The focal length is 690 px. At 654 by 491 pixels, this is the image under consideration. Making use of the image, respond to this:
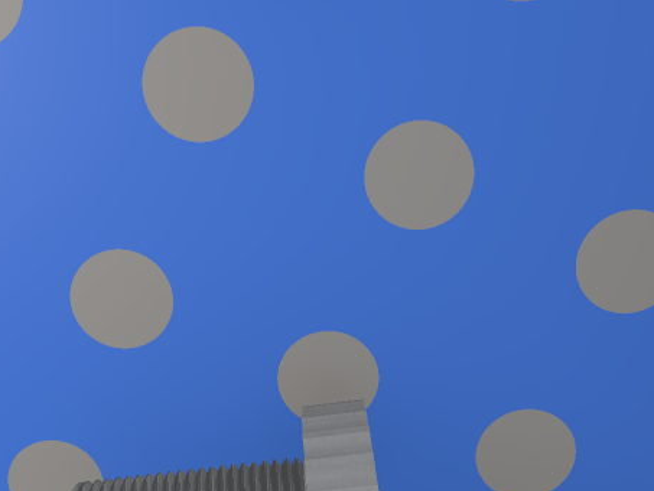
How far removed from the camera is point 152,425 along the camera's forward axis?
13.3 centimetres

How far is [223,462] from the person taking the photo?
13.5 cm

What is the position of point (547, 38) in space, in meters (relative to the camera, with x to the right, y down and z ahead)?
(0.037, -0.035, 0.120)

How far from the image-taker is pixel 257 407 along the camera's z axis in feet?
0.435

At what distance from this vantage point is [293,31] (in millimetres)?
118

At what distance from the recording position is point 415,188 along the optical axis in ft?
0.408

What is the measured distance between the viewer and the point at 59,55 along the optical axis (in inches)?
4.61

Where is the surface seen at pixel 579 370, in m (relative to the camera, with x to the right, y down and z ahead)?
(0.048, 0.024, 0.133)

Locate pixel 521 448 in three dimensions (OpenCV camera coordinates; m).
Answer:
(0.038, 0.040, 0.136)

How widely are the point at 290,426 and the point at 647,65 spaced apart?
0.091 m

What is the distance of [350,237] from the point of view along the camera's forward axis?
12.6 centimetres

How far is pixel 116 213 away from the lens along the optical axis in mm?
123

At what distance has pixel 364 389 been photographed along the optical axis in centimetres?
13.2
